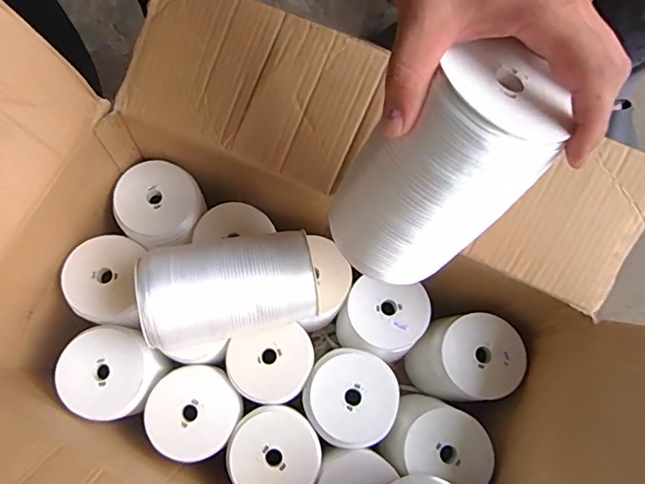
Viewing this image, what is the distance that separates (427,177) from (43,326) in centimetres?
43.2

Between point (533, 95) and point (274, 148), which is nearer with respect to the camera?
point (533, 95)

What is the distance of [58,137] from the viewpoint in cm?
39.7

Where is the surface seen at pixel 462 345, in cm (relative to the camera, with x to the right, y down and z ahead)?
(13.7, 10.2, 48.7)

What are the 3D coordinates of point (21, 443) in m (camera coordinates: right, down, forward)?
(-0.214, 0.144, 0.334)

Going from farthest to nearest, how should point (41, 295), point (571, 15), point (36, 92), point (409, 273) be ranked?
1. point (41, 295)
2. point (36, 92)
3. point (409, 273)
4. point (571, 15)

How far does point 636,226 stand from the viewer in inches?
15.71

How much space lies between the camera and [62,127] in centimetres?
39.9

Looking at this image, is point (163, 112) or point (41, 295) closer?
point (163, 112)

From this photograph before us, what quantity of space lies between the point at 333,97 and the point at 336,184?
73mm

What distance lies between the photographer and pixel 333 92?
1.355 ft

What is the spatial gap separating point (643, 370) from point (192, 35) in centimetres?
44.4

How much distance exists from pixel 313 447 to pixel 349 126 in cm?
29.5

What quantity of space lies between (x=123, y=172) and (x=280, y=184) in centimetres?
16.9

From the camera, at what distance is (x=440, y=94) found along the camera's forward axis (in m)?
0.24

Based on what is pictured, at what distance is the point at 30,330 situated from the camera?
47.4 cm

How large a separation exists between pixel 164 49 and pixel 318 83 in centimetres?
14.0

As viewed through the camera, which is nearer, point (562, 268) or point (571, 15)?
point (571, 15)

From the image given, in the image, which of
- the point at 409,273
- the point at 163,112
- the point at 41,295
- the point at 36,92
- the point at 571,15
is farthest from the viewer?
the point at 41,295

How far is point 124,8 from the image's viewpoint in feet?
3.31

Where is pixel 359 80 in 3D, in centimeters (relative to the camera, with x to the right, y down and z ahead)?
(3.0, -13.5, 41.0)

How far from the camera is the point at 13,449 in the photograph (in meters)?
0.33

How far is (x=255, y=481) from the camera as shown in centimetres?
44.4
